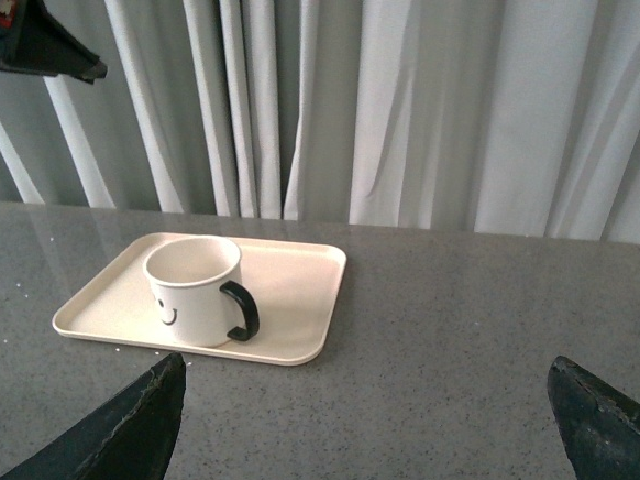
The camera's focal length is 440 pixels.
To bring the mug and the gripper together by moving only the mug, which way should it go in the camera view: right or left?
A. right
B. left
A.
Suppose the mug gets flicked horizontally so it crosses the whole picture before leaving. Does it go left or right?
A. left
B. right
B.
